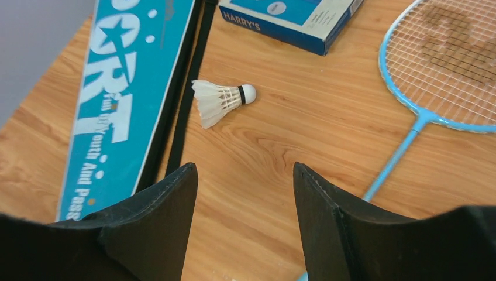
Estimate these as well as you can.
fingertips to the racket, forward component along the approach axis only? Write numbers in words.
twenty-one centimetres
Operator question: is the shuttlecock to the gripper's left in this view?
yes
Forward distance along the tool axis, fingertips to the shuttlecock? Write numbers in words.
seventeen centimetres
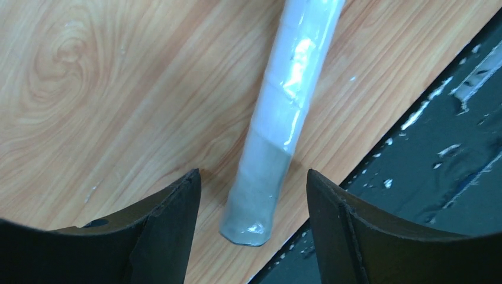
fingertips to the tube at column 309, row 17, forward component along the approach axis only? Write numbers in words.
four centimetres
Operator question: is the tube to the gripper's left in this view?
no
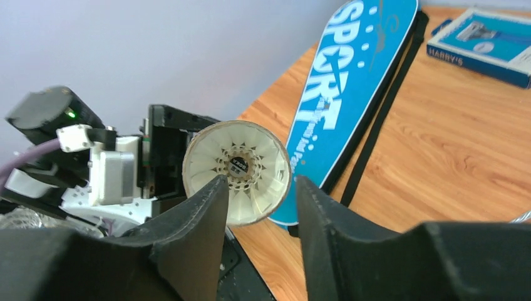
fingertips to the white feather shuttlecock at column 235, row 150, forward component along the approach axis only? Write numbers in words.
three centimetres
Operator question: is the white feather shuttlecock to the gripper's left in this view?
yes
